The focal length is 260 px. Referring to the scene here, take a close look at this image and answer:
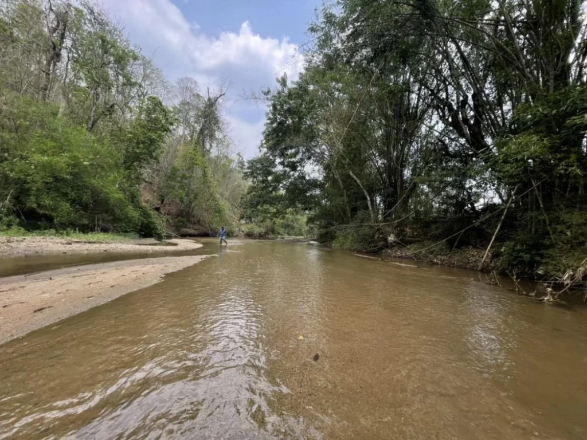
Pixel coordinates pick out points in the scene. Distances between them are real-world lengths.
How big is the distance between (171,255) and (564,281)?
12.5 meters

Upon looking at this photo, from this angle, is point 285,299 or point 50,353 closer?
point 50,353

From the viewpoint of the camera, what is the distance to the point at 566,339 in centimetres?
351

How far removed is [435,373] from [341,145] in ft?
46.0

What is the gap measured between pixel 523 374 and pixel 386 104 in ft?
44.3

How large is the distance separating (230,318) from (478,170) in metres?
8.67

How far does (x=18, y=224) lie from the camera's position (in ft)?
37.3

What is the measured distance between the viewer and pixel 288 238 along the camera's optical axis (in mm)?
41688

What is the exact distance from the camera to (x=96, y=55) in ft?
55.3

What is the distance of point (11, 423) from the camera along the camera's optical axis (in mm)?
1790

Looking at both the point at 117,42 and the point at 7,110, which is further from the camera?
the point at 117,42

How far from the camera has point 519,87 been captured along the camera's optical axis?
8.73 m

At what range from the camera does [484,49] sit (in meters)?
9.32

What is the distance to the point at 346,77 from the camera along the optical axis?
13086 mm

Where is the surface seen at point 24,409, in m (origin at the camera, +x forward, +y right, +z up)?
(1.94, -2.04, -1.44)

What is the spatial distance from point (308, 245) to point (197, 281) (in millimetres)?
17562

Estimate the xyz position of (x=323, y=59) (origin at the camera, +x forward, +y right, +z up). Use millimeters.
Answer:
(14070, 1623, 8838)

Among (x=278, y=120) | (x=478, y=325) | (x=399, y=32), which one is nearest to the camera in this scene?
(x=478, y=325)

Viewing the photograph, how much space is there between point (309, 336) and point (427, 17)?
9488 millimetres

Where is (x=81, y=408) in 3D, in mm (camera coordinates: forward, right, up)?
(1978, -1641, -1459)

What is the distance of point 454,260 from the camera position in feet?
35.8

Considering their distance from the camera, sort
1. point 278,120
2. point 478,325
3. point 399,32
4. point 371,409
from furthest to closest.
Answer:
point 278,120 > point 399,32 > point 478,325 > point 371,409

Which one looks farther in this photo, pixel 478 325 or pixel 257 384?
pixel 478 325
